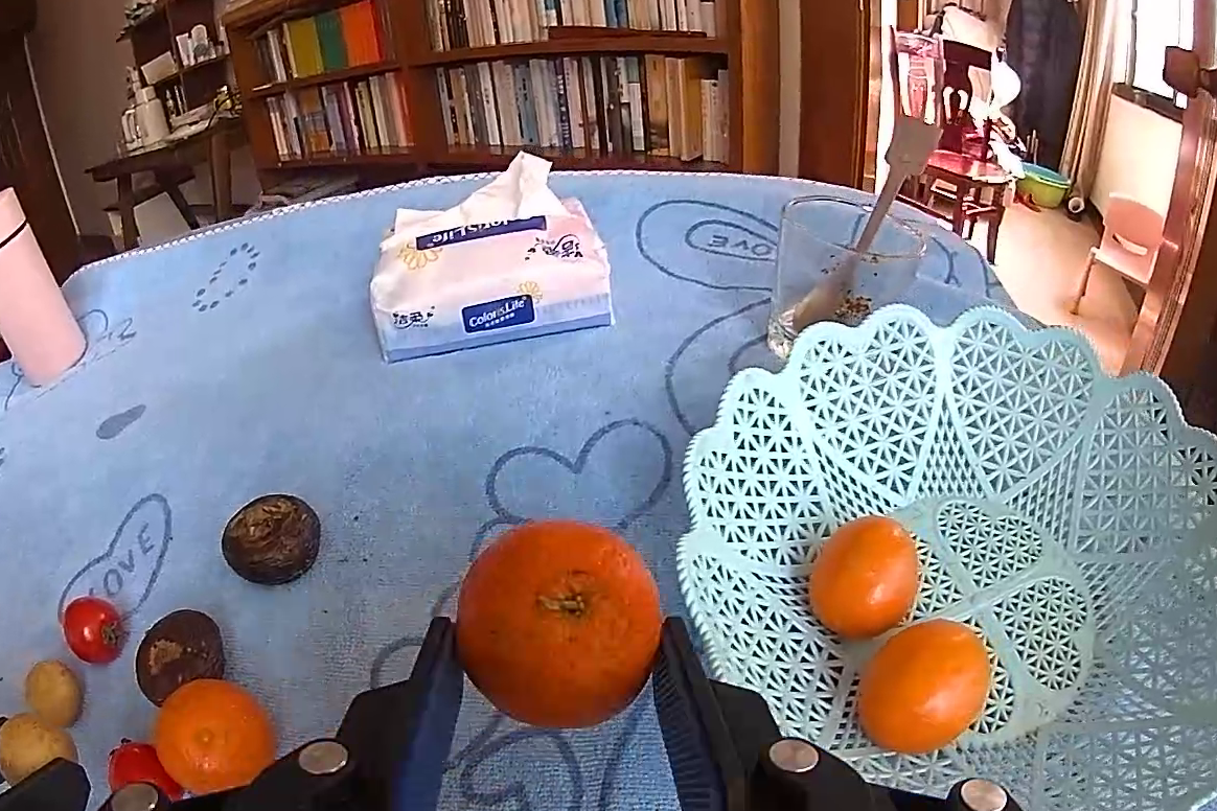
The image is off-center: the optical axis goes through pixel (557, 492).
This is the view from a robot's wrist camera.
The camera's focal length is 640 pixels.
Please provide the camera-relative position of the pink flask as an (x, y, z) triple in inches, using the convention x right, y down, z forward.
(-16.0, -5.8, 13.7)

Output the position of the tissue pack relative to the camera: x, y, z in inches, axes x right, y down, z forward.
(-1.2, -4.0, 12.6)

